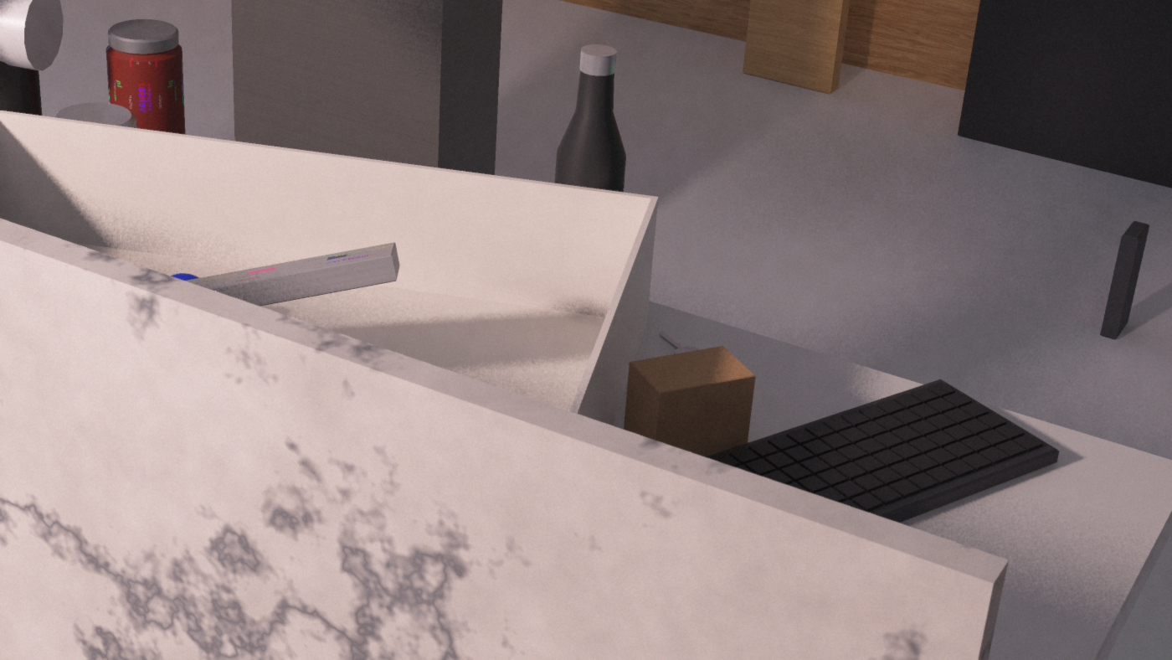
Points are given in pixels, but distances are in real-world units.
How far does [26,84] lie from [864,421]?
0.85 metres

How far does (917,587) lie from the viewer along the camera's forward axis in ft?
2.50

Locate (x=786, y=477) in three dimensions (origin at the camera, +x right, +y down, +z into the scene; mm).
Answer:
(148, 109, 1363)

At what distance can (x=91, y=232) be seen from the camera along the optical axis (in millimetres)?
1661

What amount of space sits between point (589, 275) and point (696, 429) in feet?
0.82

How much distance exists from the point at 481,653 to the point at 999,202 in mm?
3551

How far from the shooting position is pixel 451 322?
1.58 m

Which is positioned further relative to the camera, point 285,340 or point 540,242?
point 540,242

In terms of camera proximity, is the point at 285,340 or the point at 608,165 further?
the point at 608,165

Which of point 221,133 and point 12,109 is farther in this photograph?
point 221,133

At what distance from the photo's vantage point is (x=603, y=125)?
155.0 cm

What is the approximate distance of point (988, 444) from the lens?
142.6 cm

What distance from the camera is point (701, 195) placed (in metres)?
4.20

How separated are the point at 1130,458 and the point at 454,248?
1.936ft

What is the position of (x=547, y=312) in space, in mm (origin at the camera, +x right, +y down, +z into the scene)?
(-33, -15, 1606)

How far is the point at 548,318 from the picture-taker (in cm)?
159.6

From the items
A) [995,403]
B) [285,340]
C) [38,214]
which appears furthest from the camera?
[995,403]

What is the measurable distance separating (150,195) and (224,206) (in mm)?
69

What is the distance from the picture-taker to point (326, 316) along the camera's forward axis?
5.162 feet

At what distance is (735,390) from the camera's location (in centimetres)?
138.8

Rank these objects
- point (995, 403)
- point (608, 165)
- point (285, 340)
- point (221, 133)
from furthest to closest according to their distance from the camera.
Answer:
point (221, 133), point (995, 403), point (608, 165), point (285, 340)

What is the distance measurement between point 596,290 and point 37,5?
58.2 centimetres

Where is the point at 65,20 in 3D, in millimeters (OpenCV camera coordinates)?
(-1405, -836, 4977)
